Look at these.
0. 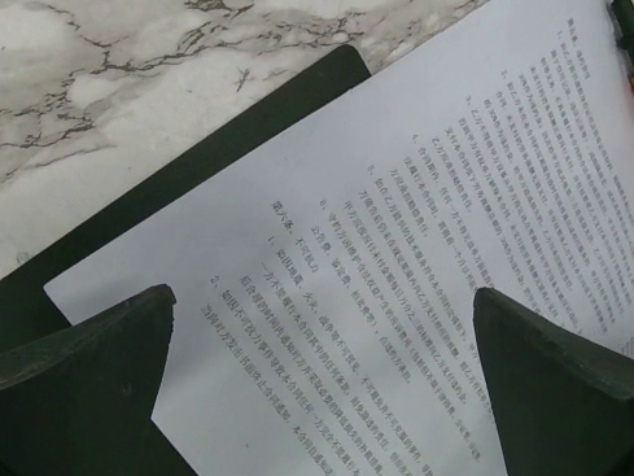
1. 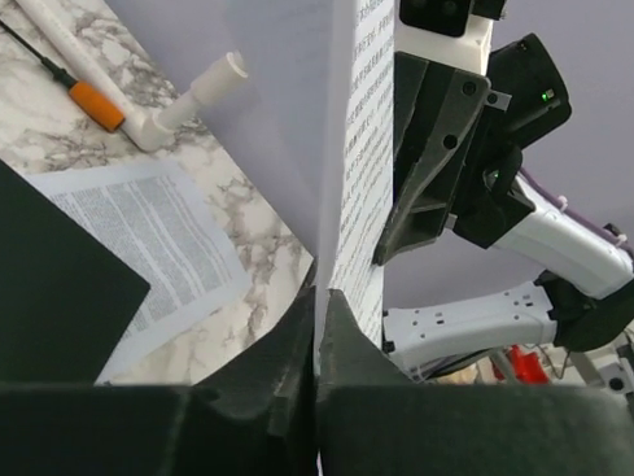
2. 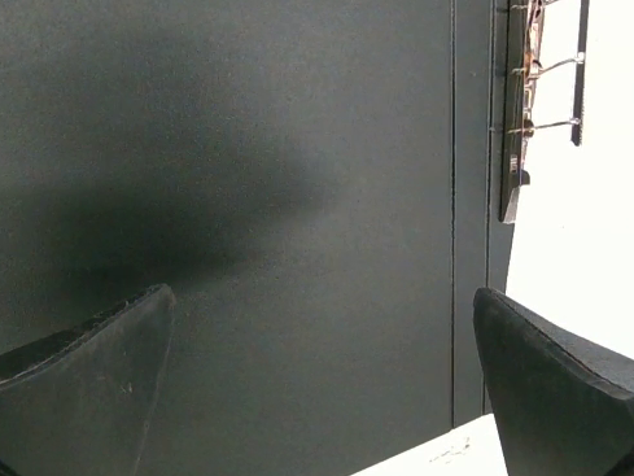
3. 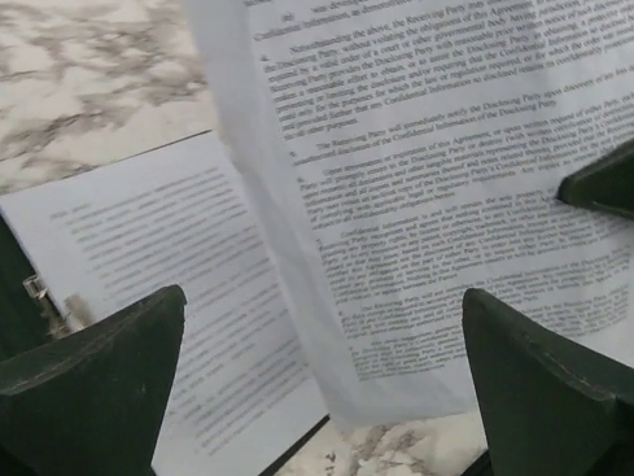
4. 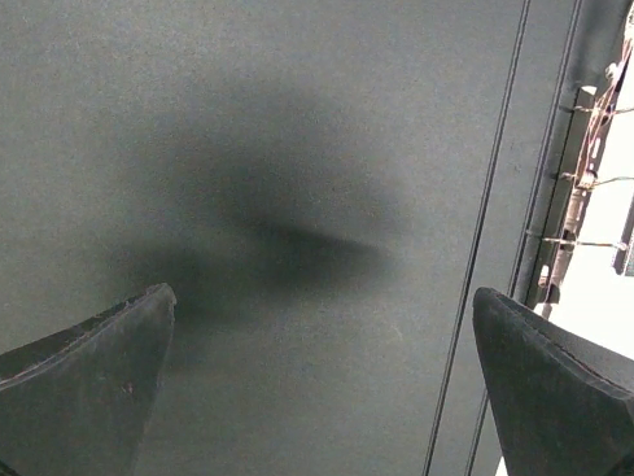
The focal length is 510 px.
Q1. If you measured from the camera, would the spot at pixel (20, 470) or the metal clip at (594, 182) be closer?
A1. spot at pixel (20, 470)

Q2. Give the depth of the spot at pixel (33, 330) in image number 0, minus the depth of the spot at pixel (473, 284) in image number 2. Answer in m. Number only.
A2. -0.056

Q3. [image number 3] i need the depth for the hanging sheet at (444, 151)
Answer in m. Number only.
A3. 0.225

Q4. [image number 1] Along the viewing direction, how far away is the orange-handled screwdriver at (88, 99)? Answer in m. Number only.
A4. 0.603

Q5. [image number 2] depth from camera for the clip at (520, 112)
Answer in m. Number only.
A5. 0.210

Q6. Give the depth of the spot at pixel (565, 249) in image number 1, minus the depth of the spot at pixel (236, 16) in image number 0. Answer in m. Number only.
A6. 0.287

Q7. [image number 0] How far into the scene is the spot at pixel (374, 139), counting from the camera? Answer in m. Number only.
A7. 0.216

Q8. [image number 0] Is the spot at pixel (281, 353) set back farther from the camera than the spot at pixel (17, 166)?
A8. yes

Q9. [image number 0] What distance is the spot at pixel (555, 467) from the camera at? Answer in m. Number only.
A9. 0.090

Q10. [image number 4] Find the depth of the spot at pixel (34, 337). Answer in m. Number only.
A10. 0.167

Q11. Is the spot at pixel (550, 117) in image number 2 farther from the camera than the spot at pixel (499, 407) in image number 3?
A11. yes

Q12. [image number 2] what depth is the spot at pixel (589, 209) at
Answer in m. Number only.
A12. 0.244

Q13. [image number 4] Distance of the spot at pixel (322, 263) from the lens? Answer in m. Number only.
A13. 0.177

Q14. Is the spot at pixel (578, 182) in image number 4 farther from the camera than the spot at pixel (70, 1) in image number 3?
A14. no

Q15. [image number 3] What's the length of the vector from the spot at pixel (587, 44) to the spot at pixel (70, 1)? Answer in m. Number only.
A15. 0.497

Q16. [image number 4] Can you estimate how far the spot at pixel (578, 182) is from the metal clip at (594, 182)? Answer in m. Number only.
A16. 0.005

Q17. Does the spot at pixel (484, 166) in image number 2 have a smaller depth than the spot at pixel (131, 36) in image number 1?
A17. yes

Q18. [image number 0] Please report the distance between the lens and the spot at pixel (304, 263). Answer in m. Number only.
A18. 0.209

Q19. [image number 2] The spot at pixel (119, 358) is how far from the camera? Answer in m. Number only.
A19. 0.117

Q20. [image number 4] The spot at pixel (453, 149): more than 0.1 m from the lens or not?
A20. yes

